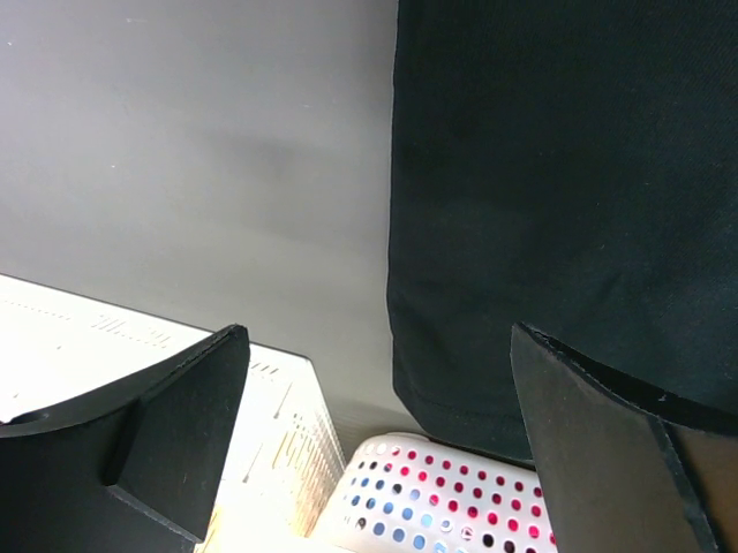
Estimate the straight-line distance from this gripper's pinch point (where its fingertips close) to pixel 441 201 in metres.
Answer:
0.05

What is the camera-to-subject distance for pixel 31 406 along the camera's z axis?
0.876 feet

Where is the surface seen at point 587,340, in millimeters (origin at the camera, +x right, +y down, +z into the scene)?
(79, 24, 167)

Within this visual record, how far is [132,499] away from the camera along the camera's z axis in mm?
81

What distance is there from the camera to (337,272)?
0.664ft

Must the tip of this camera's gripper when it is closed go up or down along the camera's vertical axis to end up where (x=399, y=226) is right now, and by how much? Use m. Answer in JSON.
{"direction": "up", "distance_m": 0.038}

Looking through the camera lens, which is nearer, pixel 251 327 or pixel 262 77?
pixel 262 77

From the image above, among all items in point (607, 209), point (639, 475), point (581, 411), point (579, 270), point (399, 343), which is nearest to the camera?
point (639, 475)

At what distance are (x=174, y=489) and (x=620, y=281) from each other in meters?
0.14

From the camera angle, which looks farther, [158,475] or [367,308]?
[367,308]

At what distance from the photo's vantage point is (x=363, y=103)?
13.5cm

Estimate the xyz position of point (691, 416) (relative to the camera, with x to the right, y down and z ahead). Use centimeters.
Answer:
(5.2, 2.3, 7.3)

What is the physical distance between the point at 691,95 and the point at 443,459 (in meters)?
0.24

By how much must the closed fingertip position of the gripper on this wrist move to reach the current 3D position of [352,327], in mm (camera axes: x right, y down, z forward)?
(-13, 7, 85)

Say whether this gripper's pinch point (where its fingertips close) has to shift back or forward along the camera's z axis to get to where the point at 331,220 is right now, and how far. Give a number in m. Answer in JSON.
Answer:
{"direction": "forward", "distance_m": 0.030}

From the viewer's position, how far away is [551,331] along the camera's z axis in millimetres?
171

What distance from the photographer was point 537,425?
12.2 cm

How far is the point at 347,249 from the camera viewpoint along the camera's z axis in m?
0.19

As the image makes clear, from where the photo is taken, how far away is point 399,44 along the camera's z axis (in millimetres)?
117

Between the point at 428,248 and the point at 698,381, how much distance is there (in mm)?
109

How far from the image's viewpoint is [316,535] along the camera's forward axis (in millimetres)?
266

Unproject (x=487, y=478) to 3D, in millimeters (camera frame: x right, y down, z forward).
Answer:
(68, 123, 273)

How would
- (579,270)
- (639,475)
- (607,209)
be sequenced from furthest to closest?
(579,270) > (607,209) > (639,475)

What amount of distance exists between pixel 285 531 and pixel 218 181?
0.23 m

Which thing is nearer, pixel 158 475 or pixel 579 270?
pixel 158 475

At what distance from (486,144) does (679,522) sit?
9.9cm

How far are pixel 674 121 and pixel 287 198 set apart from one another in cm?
12.7
